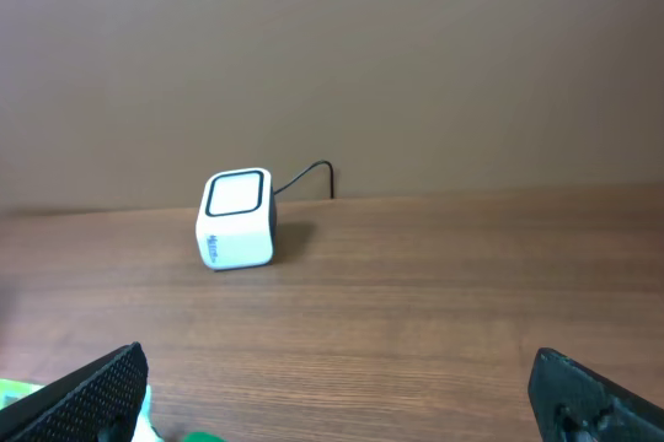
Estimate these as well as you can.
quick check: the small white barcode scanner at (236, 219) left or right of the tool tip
left

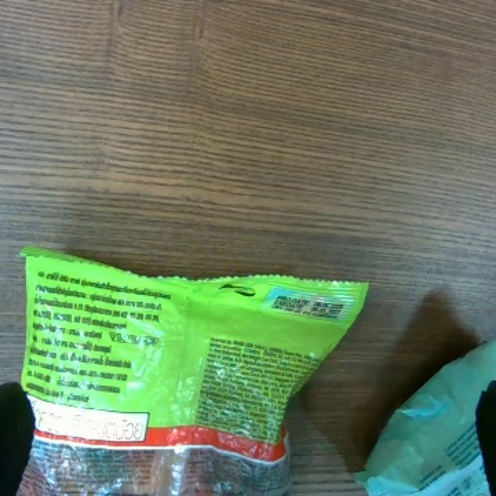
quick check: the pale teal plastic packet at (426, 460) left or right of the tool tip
right

